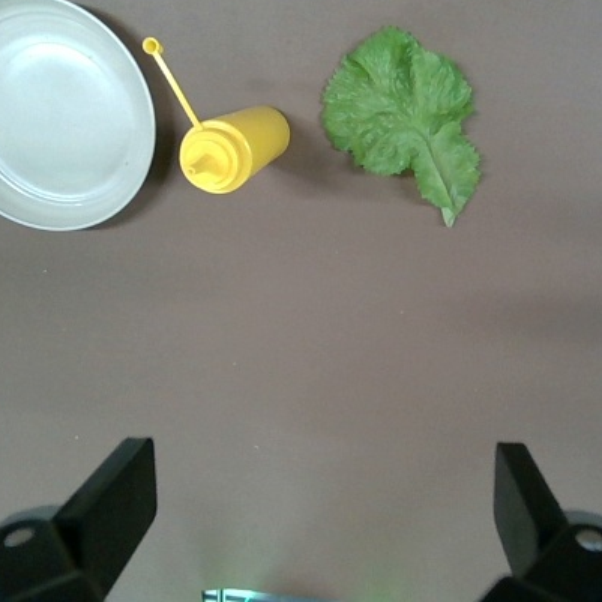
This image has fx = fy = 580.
vertical aim offset for the lettuce leaf at (x=397, y=99), gripper frame (meters): up by 0.14
L/R of the lettuce leaf at (x=397, y=99) w.r.t. gripper: right
the lettuce leaf at (x=397, y=99) forward offset from the jaw tips along the gripper's axis (meters): 0.33
